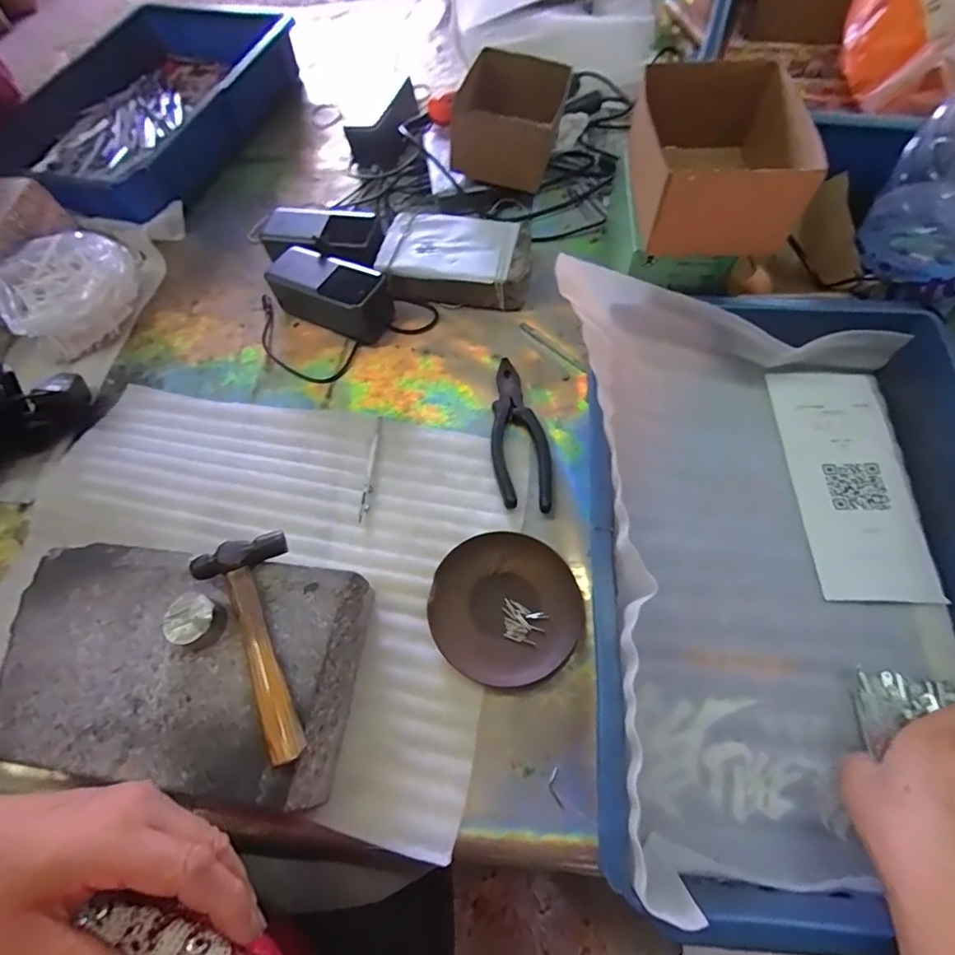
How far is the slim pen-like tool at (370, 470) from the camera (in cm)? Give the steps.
Opposite edges: (381, 418), (362, 522)
True span parallel to the image plane ≈ 9.8 cm
Span in pixels = √((381 − 362)² + (522 − 418)²) = 106 px
Focal length ≈ 510 px
Depth = focal length × true span / span in pixels = 510 × 9.8 / 106 = 47.2 cm
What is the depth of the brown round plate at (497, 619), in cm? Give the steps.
Opposite edges: (426, 610), (585, 610)
True span parallel to the image plane ≈ 12.3 cm
Span in pixels = 585 − 426 = 159 px
Depth = focal length × true span / span in pixels = 510 × 12.3 / 159 = 39.5 cm
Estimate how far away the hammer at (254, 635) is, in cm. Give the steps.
Opposite edges: (219, 545), (304, 749)
True span parallel to the image plane ≈ 14.9 cm
Span in pixels = √((304 − 219)² + (749 − 545)²) = 221 px
Depth = focal length × true span / span in pixels = 510 × 14.9 / 221 = 34.4 cm
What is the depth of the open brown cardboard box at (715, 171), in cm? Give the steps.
Opposite edges: (629, 160), (827, 160)
True span parallel to the image plane ≈ 16.4 cm
Span in pixels = 827 − 629 = 198 px
Depth = focal length × true span / span in pixels = 510 × 16.4 / 198 = 42.2 cm
